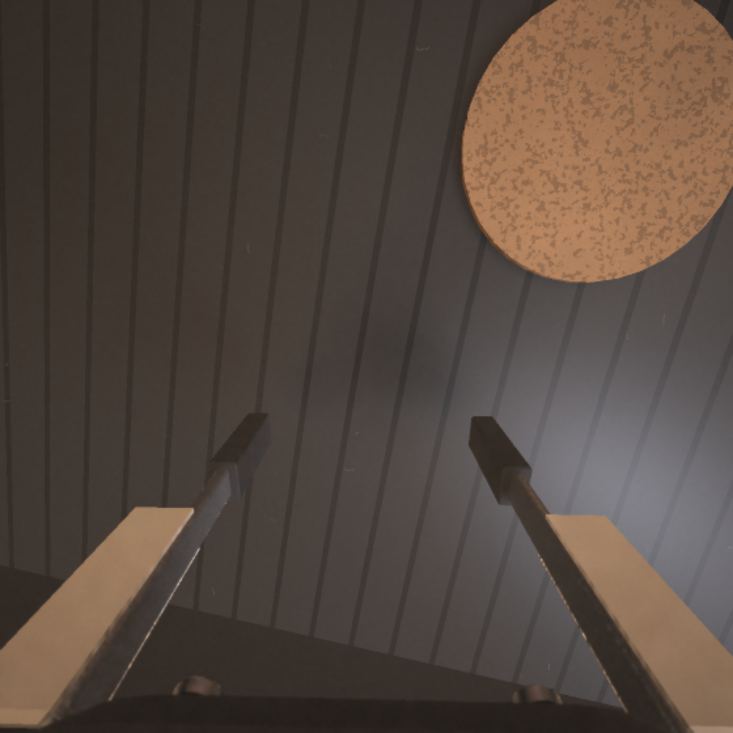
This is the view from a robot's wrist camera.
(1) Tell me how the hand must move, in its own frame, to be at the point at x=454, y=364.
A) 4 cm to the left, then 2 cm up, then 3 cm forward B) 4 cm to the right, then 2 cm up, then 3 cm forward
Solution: B)
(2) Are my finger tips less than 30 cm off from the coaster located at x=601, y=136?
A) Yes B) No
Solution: A)
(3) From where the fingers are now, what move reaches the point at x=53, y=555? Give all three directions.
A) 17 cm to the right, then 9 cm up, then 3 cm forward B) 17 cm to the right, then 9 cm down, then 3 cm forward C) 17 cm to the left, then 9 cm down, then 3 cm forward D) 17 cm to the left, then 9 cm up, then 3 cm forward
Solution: C)
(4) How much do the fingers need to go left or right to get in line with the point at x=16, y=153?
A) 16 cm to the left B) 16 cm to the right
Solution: A)
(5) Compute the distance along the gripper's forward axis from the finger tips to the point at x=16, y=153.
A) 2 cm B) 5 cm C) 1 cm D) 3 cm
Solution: B)
